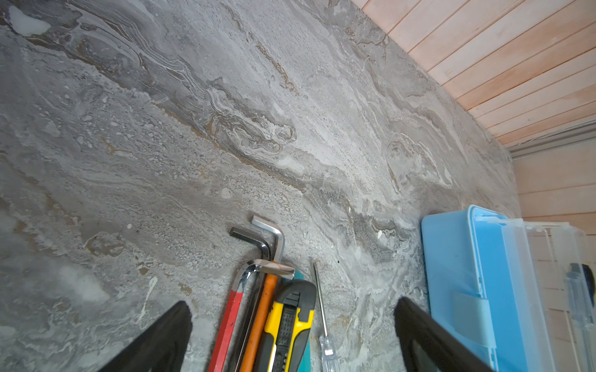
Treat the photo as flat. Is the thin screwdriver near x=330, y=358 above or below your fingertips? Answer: below
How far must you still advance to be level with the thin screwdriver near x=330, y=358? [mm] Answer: approximately 63 mm
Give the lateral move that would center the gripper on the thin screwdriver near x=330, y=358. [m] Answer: right 0.042 m
